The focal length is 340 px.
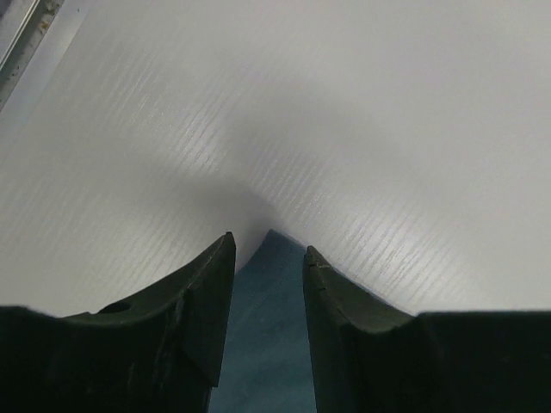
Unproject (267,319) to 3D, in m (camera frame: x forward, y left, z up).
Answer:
(0.183, 0.006, -0.059)

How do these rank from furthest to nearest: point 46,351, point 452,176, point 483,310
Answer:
point 483,310 > point 452,176 > point 46,351

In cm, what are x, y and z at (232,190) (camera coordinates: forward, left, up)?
(16.8, 2.3, 1.0)

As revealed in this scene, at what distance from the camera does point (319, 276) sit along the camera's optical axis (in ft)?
0.342

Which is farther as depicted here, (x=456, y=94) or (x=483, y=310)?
(x=483, y=310)

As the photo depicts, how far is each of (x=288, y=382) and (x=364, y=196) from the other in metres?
0.113

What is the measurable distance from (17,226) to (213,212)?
95 mm

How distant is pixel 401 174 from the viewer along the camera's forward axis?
0.174 meters

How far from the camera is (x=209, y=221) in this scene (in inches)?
6.68

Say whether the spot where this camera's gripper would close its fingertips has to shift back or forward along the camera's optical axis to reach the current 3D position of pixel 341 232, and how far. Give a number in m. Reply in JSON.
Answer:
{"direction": "forward", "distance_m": 0.028}

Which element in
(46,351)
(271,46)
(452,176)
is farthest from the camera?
(452,176)

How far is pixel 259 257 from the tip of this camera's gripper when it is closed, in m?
0.027

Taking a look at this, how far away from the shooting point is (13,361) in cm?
3.5

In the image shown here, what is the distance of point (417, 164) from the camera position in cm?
17.3

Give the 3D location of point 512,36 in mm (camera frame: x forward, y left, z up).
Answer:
(165, -116, 86)

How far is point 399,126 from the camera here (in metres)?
0.169

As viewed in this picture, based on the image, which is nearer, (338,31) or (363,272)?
(338,31)

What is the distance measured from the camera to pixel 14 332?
0.113 ft

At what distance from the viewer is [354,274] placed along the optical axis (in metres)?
0.182

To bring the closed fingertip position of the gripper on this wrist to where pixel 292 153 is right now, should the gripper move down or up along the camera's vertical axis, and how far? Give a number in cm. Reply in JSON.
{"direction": "up", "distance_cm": 4.7}

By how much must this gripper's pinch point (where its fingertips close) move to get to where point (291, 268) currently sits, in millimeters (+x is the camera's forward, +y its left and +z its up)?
(29, -14, -12)

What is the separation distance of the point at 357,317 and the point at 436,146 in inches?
5.18

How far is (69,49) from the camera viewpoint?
0.489 feet

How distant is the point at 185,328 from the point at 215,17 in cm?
13.5

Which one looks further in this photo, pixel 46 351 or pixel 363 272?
pixel 363 272

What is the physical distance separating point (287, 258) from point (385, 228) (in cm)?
5.4

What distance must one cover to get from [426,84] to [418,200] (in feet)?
0.192
